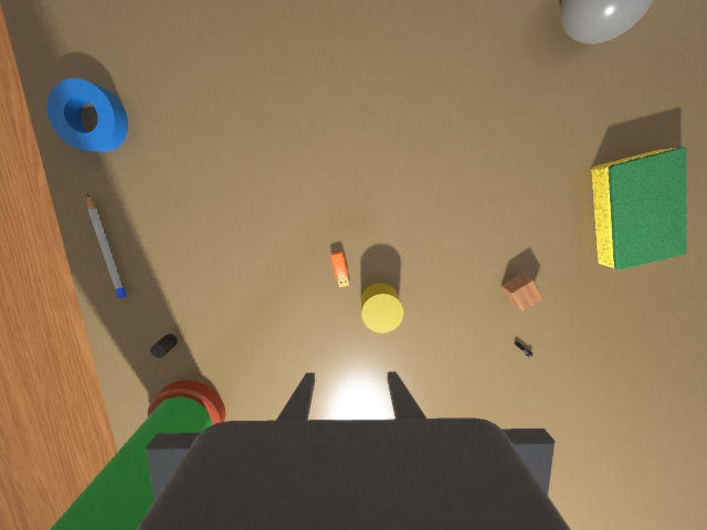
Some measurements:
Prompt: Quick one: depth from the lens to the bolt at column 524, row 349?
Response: 38.0cm

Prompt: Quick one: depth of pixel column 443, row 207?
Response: 34.5cm

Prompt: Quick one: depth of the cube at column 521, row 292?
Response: 34.1cm

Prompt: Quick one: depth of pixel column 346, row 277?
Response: 35.7cm

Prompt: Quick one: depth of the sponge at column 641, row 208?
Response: 31.6cm

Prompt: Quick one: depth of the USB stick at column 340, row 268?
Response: 35.1cm

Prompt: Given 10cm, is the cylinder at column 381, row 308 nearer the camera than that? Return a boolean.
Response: false

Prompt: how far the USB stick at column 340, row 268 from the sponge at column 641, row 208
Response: 31.0cm

